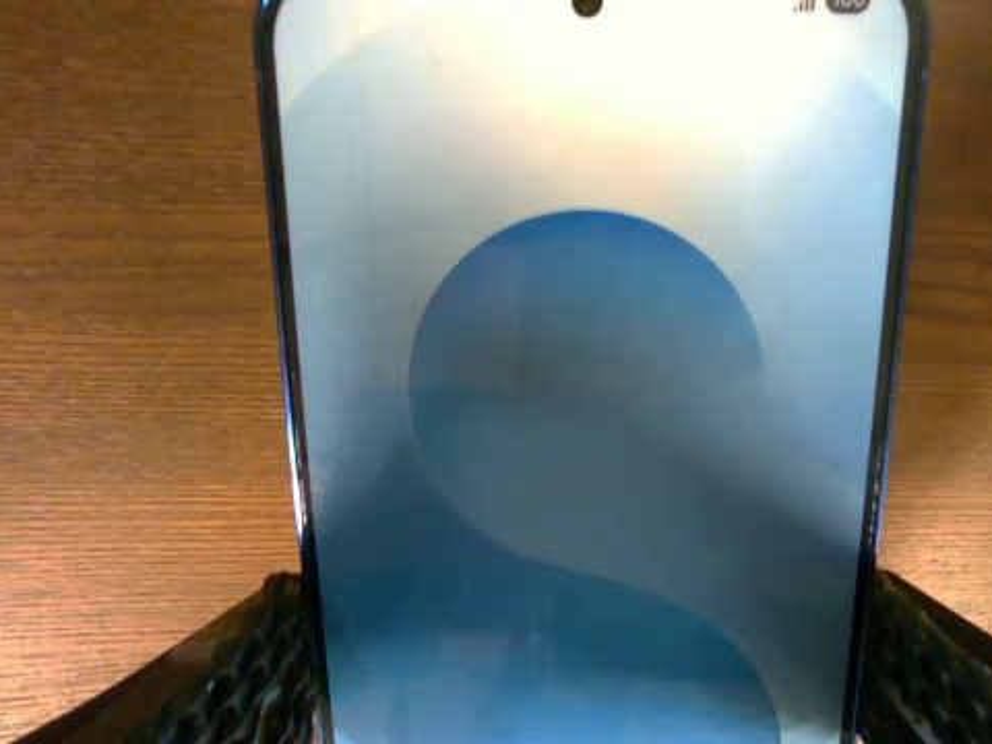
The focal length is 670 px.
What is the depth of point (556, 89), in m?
0.072
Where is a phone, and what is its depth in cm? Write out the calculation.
Pixel: (594, 182)
Edges: (286, 372), (893, 372)
Apparent size = 893 − 286 = 607 px
Actual size ≈ 7.2 cm
Depth = focal length × actual size ÷ apparent size = 670 × 7.2 ÷ 607 = 7.9 cm
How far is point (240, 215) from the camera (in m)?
0.196
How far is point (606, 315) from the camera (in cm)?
7.7
